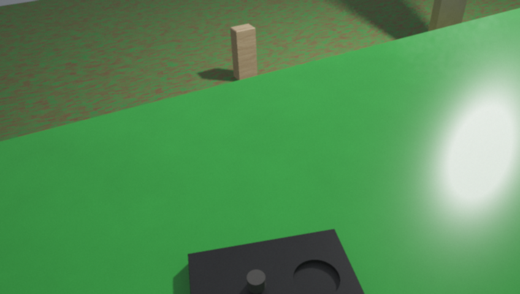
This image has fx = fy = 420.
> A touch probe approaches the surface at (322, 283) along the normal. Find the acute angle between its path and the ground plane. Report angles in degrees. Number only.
90
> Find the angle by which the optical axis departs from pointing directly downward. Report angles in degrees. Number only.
55
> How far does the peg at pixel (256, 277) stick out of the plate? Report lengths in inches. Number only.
0.3
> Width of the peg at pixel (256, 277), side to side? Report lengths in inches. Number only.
0.5
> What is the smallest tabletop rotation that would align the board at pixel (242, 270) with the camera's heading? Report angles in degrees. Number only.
80
